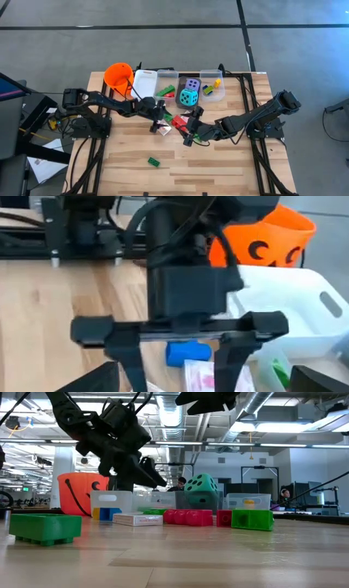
| gripper approach offset of the blue brick near (187, 353) | 26 cm |
